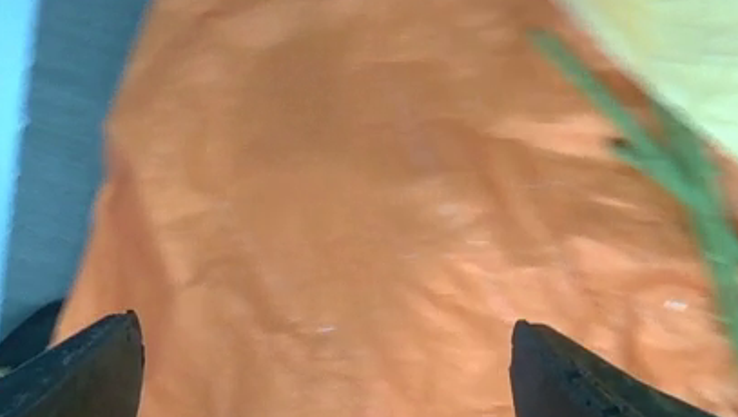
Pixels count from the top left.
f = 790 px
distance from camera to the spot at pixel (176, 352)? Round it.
about 12 inches
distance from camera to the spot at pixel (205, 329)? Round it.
about 11 inches
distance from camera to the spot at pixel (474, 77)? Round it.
about 10 inches
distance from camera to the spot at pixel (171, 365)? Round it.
about 12 inches
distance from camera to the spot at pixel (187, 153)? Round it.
about 11 inches
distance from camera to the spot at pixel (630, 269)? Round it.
about 10 inches
